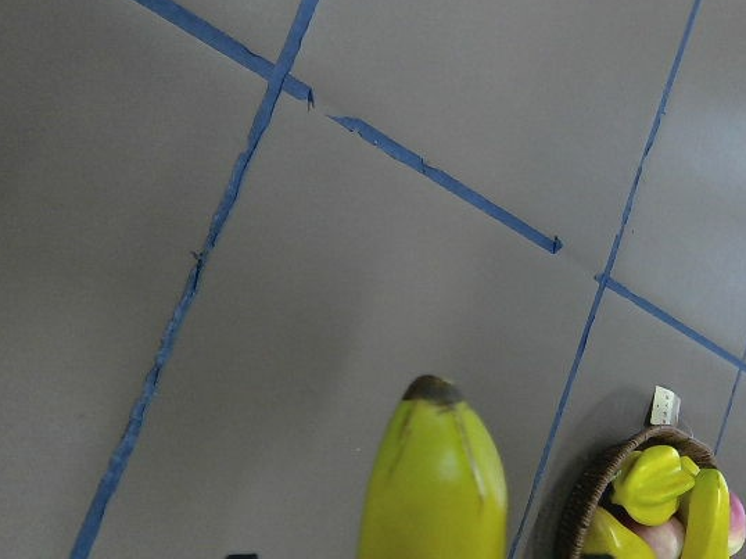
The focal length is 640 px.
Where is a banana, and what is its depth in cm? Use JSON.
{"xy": [436, 504], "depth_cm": 14.4}
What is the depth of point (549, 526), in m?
0.615
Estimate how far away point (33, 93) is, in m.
0.289
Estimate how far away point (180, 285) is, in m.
0.346
